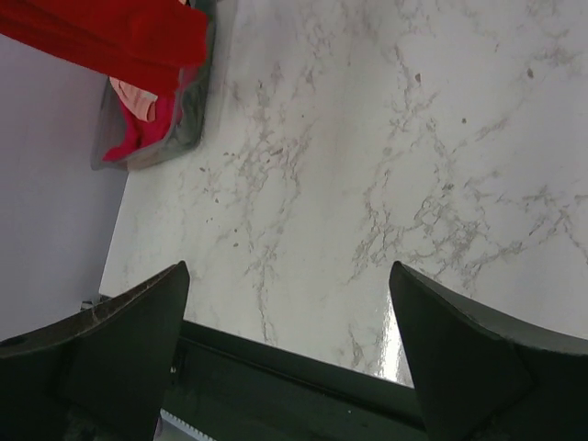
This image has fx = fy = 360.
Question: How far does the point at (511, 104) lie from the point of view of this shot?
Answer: The point at (511, 104) sits about 39.8 centimeters away.

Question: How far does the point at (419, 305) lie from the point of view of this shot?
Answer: The point at (419, 305) sits about 11.5 centimeters away.

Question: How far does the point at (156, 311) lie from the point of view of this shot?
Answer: The point at (156, 311) sits about 11.5 centimeters away.

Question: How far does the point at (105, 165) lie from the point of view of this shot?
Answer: The point at (105, 165) sits about 80.1 centimeters away.

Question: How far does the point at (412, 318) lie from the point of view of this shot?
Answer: The point at (412, 318) sits about 12.3 centimeters away.

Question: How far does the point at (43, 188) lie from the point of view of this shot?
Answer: The point at (43, 188) sits about 78.3 centimeters away.

